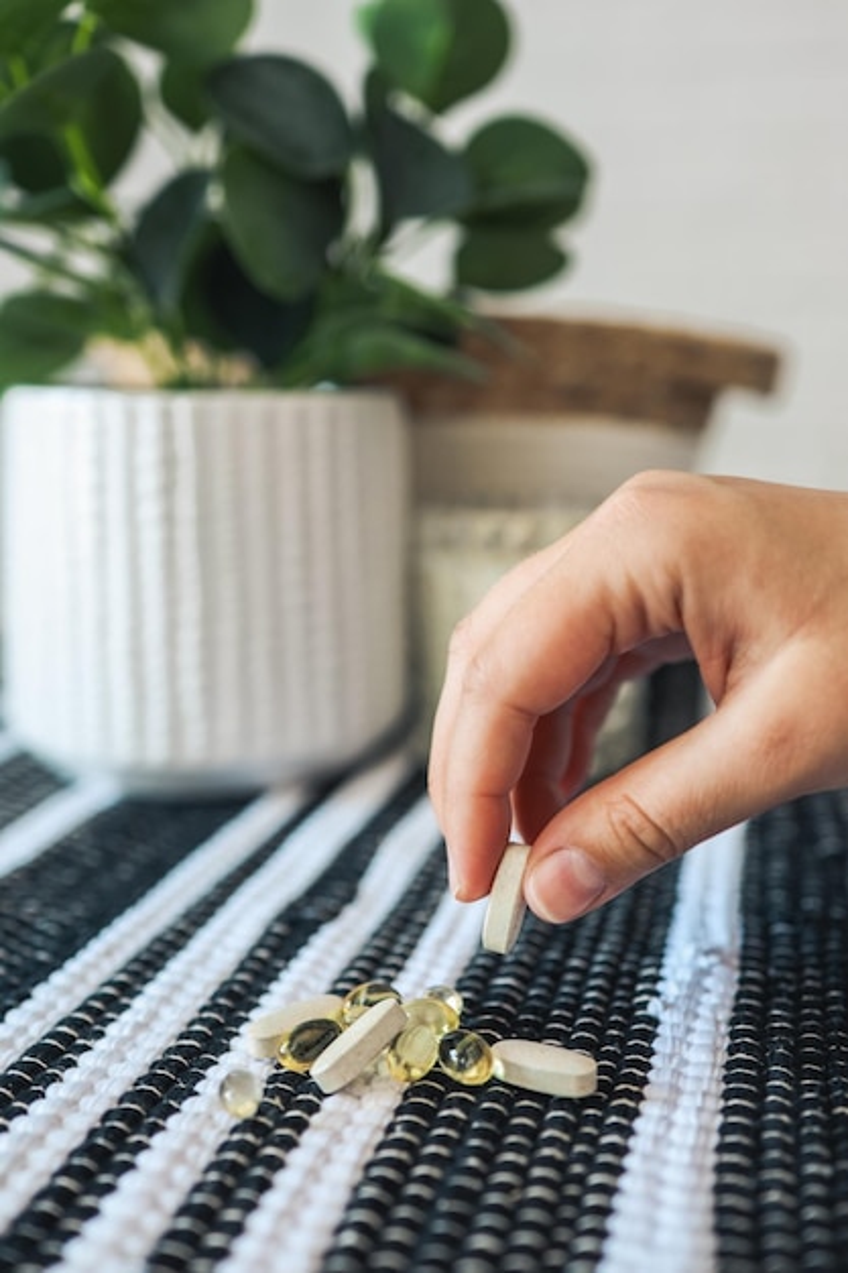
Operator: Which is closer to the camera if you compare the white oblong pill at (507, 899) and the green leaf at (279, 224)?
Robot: the white oblong pill
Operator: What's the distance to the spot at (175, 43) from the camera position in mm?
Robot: ~453 millimeters
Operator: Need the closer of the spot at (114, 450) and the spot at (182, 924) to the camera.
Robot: the spot at (182, 924)
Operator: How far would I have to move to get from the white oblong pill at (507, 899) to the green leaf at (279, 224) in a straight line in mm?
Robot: ~192 millimeters
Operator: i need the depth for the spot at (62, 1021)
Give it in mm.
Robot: ~358 millimeters
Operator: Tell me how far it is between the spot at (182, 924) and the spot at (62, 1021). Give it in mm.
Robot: ~51 millimeters
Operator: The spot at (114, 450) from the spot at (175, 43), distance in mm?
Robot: ~94 millimeters
